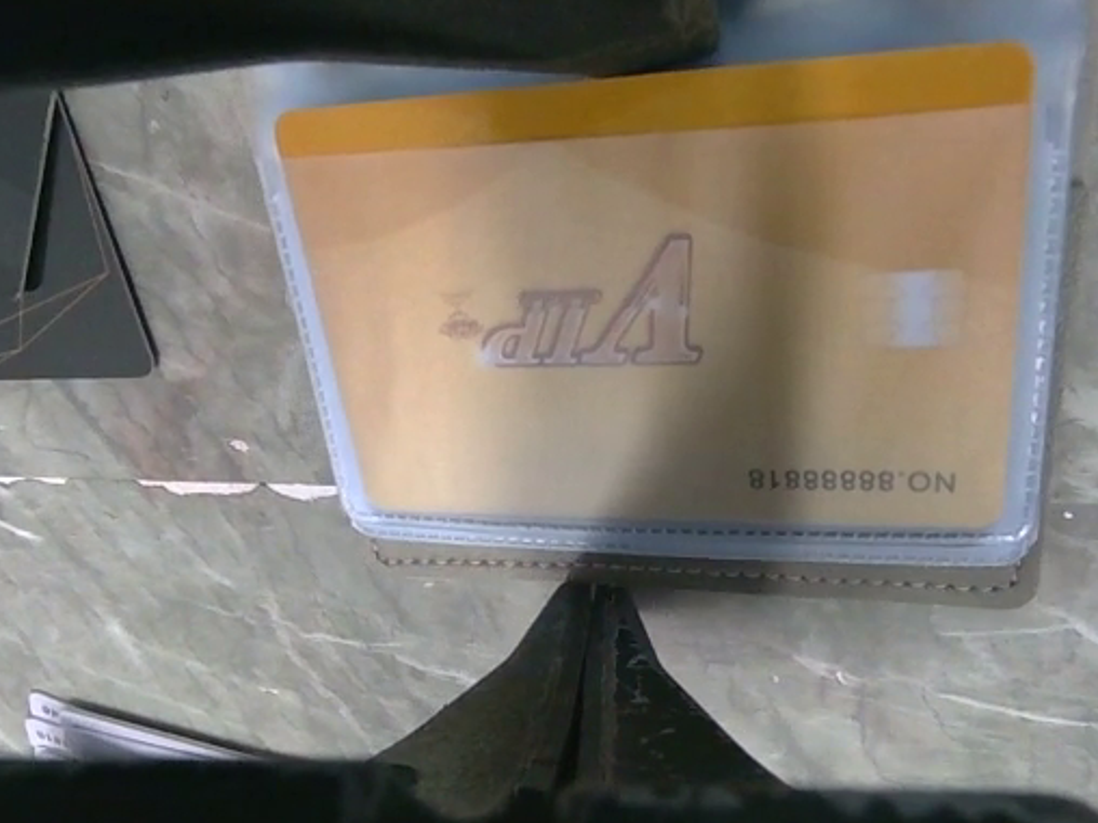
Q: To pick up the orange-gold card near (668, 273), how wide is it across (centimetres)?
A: 5.4
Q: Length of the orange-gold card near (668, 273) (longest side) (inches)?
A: 3.3
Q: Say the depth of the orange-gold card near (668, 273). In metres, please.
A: 0.108
